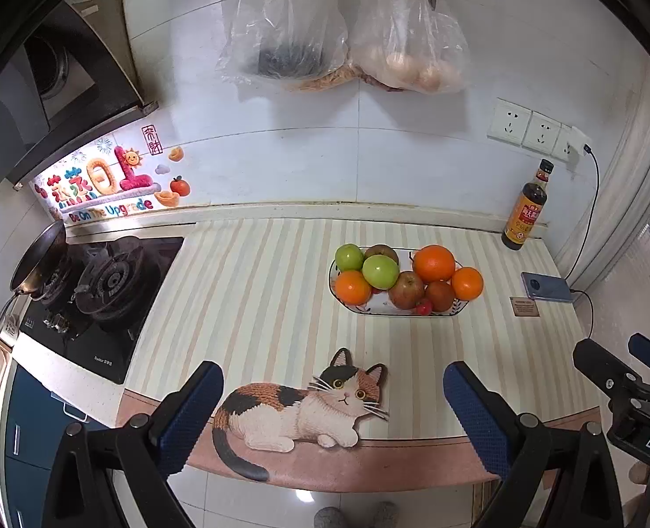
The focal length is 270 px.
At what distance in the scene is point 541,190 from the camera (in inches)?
17.35

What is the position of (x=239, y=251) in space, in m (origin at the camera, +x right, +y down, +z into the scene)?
(-0.193, -0.030, 0.593)

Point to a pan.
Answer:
[39,262]

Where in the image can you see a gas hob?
(97, 293)

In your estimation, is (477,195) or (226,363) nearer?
(226,363)

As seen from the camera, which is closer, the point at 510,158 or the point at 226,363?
the point at 226,363

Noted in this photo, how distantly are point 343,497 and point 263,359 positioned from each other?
0.854 metres

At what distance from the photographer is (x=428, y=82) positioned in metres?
0.301

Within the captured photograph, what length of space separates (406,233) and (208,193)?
493 millimetres

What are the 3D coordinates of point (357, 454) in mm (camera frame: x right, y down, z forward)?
(46, 273, 317)

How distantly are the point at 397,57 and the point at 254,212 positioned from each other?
483mm

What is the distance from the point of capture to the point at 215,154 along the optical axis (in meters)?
0.534

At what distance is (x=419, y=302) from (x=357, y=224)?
0.886 feet

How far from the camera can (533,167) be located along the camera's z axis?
453 millimetres

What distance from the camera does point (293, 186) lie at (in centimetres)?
59.8

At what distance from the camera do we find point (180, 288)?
20.95 inches

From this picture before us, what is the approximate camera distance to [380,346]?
43.1cm

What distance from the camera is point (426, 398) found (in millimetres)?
365

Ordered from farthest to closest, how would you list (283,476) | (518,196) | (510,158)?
(518,196) > (510,158) > (283,476)
